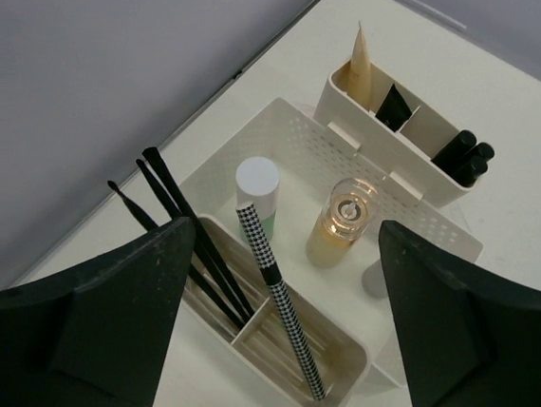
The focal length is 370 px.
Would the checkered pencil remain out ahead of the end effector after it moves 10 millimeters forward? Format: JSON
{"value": true}
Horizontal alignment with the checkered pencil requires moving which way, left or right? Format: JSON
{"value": "left"}
